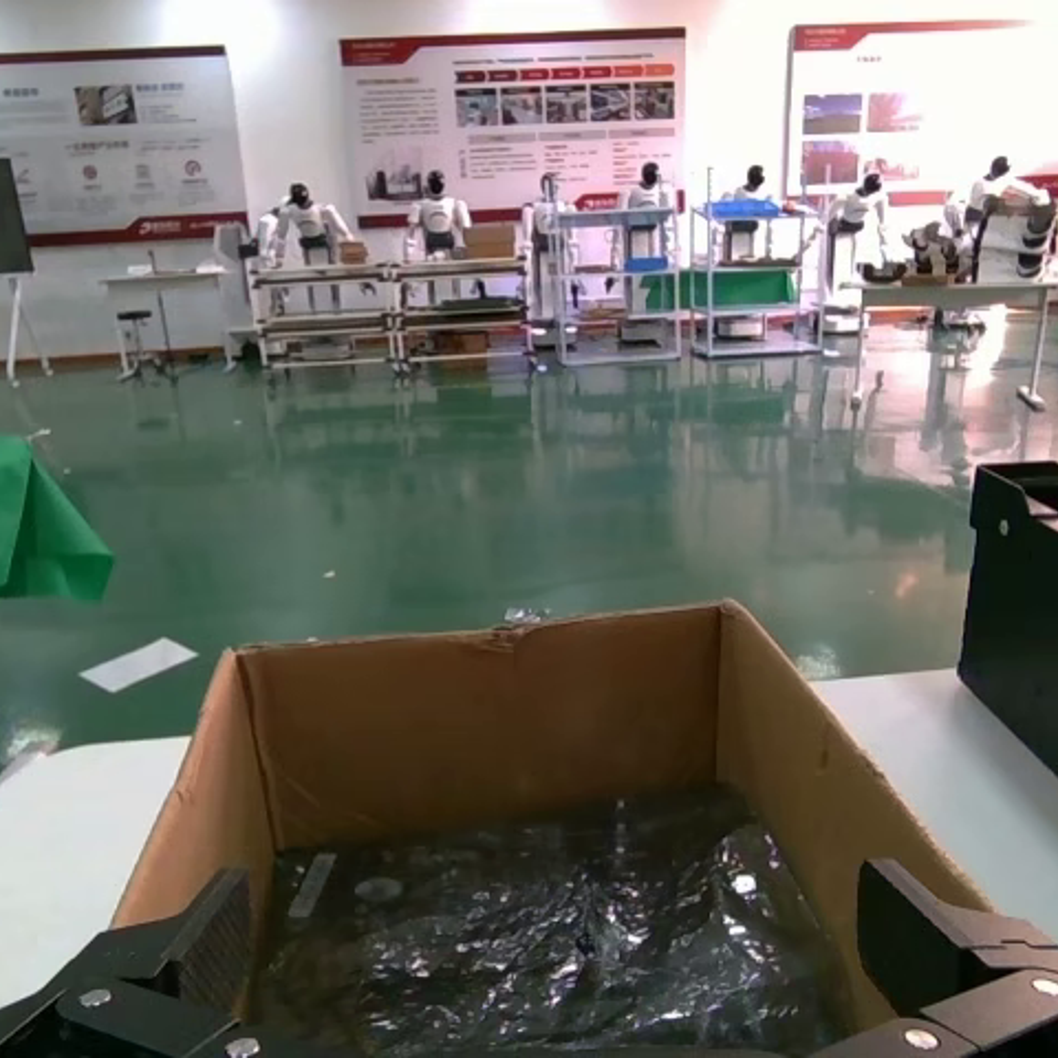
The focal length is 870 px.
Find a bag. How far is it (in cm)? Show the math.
Position in the image: (554, 929)
Endpoints: (273, 925), (808, 918)
Span in pixels = sqrt((808 - 273)^2 + (925 - 918)^2) = 535 px
Physical span ≈ 23.7 cm
Depth = focal length * physical span / span in pixels = 870 * 23.7 / 535 = 38.5 cm
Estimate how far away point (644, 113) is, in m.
6.490
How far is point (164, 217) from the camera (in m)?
6.297
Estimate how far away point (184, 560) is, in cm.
298.5
